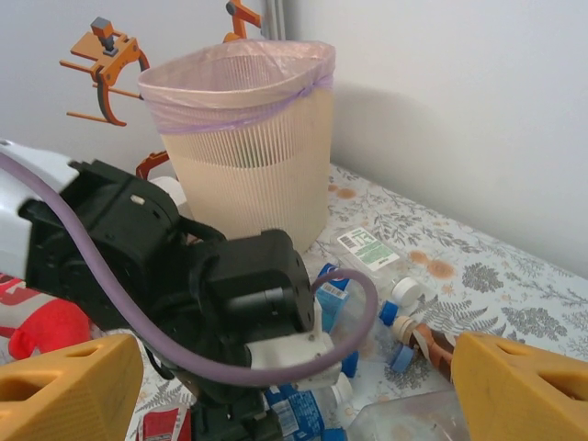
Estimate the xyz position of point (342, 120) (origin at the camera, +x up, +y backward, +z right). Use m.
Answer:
(0.235, -0.858, 0.112)

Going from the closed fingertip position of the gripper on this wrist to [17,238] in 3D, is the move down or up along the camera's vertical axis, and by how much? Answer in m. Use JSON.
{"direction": "up", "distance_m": 0.025}

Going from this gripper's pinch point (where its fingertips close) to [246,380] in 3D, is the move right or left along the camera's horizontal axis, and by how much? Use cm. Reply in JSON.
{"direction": "left", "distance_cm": 2.3}

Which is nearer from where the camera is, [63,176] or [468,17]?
[63,176]

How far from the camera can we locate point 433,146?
693 millimetres

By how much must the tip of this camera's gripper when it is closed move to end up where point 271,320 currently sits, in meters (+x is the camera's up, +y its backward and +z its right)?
(-0.027, -0.125, -0.015)

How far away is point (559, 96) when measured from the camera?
50.0 centimetres

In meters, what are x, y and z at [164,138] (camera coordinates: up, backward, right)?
(0.112, -0.496, -0.179)

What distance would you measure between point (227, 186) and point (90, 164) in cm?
28.3

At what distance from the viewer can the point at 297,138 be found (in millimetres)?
483

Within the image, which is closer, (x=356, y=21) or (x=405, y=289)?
(x=405, y=289)

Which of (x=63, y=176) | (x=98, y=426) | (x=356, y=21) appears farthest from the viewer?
(x=356, y=21)

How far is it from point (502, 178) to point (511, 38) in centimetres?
21.9

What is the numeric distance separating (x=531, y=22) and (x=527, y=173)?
0.718 ft

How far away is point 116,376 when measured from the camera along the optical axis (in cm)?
8.2

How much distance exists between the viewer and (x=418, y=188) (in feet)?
2.505

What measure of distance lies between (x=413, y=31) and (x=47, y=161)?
61.9 cm

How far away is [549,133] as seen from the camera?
52.8cm

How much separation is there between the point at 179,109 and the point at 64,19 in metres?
0.330

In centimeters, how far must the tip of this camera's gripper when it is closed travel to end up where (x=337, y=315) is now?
36.0

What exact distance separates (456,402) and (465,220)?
41.0 centimetres

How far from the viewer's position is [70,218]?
17.6cm

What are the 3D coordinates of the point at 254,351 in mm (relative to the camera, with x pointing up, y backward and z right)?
(-94, -257, -28)

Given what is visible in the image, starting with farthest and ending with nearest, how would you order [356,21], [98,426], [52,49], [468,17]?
[356,21] > [52,49] > [468,17] > [98,426]

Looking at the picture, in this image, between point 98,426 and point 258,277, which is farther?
point 258,277

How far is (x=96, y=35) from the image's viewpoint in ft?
2.019

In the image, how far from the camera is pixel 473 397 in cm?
8.5
